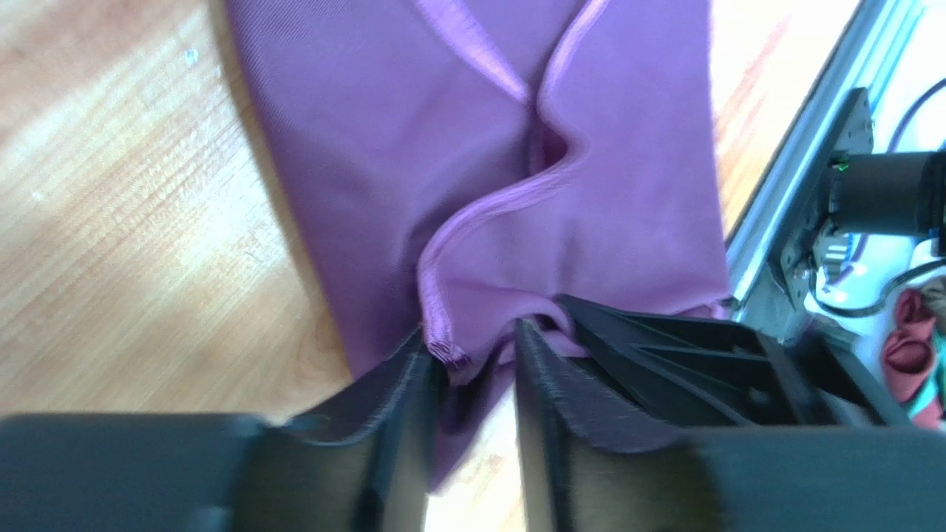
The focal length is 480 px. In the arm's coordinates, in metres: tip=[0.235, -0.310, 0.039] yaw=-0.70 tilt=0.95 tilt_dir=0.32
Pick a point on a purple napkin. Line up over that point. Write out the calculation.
Purple napkin: pixel (488, 126)
Where the gripper would land: (476, 331)
Offset right in the picture ≈ 0.023 m
Offset up in the picture ≈ 0.069 m
Picture right, in the arm's axes = (cos(yaw), sin(yaw)) = (cos(-0.70), sin(-0.70)) = (0.765, -0.644)
Picture up, in the arm's axes = (-sin(yaw), cos(yaw)) = (0.644, 0.765)
Move = offset right × picture right + offset up × picture up = 0.023 × (0.765, -0.644) + 0.069 × (0.644, 0.765) = (0.062, 0.038) m
New position = tip + move = (0.235, -0.310) + (0.062, 0.038) = (0.297, -0.272) m
Distance to move = √(0.062² + 0.038²) = 0.073 m
Lined up before the move (within 0.02 m)? 0.073 ≥ 0.02, so no
